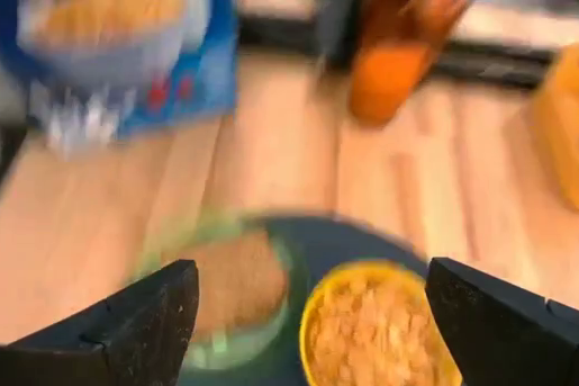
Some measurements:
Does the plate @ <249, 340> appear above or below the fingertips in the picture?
Below
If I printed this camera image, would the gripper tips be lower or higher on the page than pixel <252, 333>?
Higher
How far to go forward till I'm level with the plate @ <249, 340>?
5.7 inches
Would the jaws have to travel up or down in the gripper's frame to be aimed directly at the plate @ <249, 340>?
Down
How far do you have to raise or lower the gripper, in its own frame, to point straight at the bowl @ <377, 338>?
Down: 5.5 inches
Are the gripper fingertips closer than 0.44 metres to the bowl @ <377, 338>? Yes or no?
Yes
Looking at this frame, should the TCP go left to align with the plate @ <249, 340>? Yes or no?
Yes
